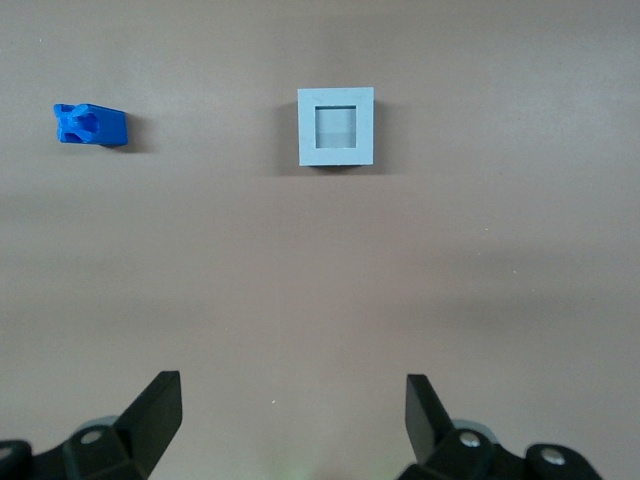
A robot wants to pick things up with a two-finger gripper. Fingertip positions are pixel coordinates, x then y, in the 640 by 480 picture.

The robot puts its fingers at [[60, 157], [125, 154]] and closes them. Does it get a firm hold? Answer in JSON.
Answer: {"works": false, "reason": "misses"}

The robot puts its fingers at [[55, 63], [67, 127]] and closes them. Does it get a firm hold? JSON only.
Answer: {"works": false, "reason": "finger_hits_object"}

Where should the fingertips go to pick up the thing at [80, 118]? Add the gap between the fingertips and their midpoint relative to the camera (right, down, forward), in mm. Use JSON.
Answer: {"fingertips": [[84, 153], [87, 95]], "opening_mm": 73, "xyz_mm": [-305, -148, 488]}

